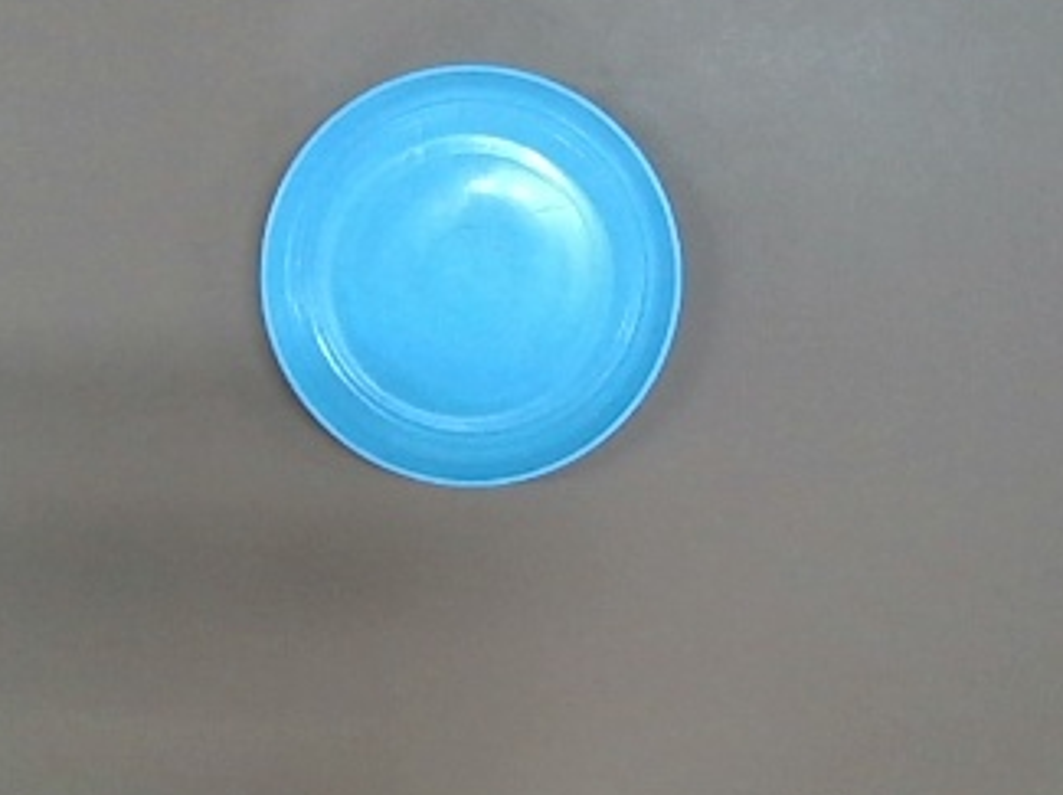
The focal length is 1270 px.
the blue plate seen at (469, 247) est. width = 8 inches
